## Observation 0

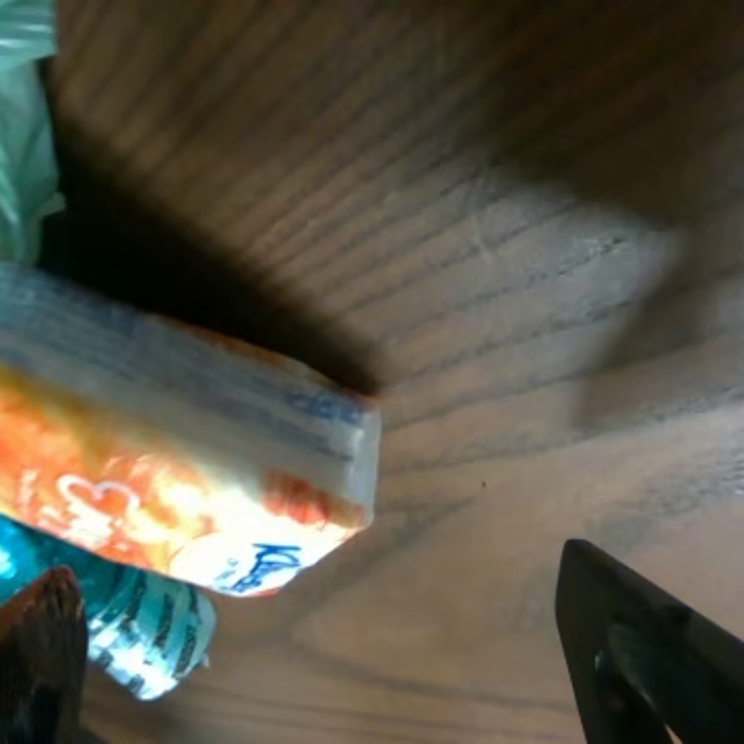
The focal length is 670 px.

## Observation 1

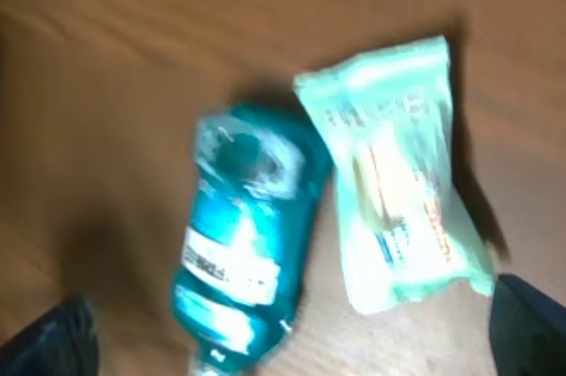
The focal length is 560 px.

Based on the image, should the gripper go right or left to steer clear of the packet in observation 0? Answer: Right.
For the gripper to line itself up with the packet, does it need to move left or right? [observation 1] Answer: Right.
